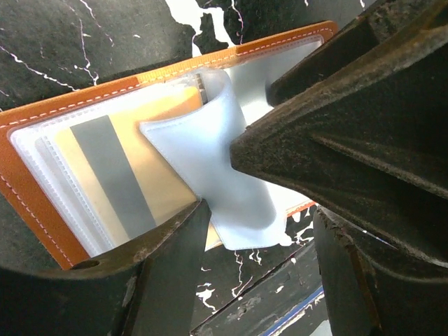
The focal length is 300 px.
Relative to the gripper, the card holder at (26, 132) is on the left.
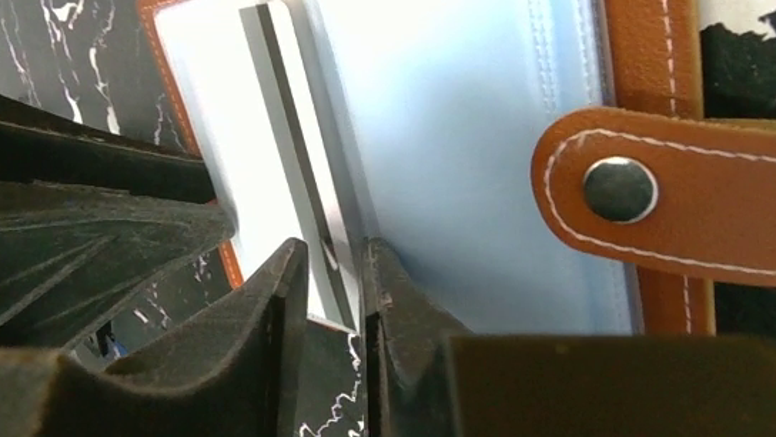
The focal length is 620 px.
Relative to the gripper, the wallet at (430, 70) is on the right.
